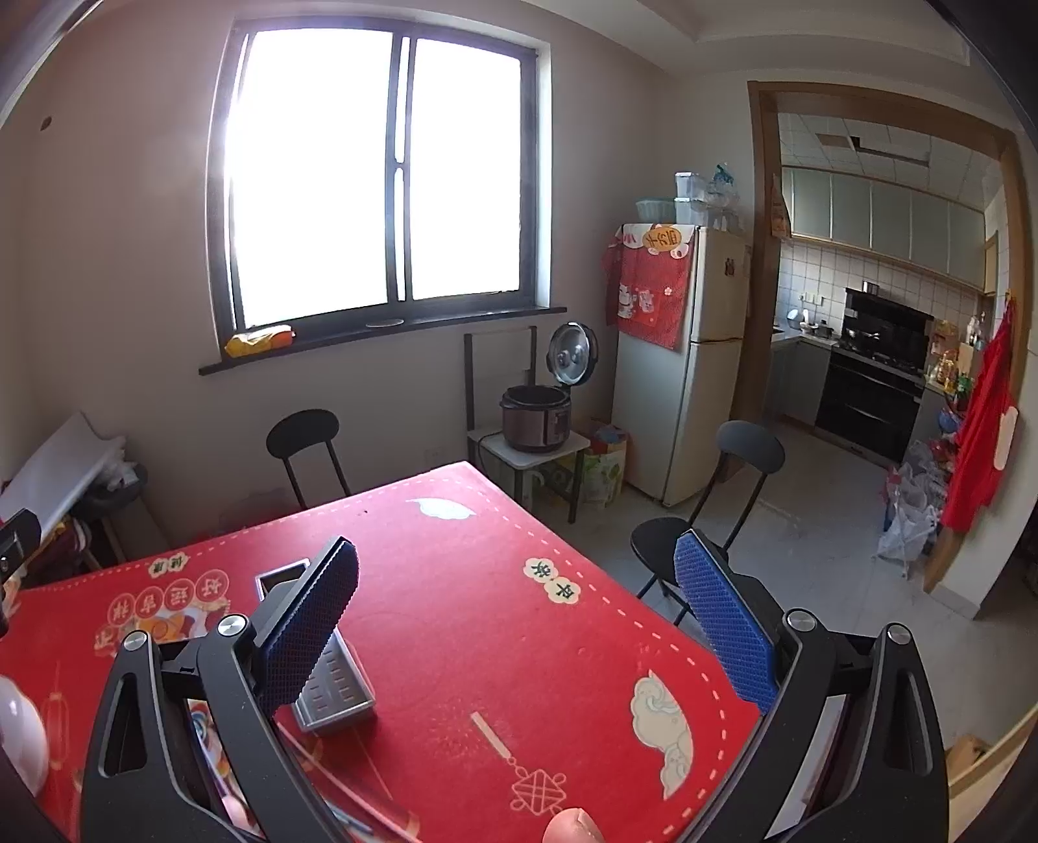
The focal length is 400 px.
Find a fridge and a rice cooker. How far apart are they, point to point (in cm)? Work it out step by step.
Fridge: at (672, 399), depth ≈ 175.3 cm
Rice cooker: at (535, 414), depth ≈ 149.8 cm
Offset in the image plane ≈ 66.2 cm
Depth offset = 175.3 - 149.8 = 25.5 cm
Distance = √(offset in the image plane² + depth offset²) = √(66.2² + 25.5²) = 70.9 cm
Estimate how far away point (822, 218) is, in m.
2.273
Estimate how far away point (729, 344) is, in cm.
171.5
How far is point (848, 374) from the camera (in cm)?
234.8
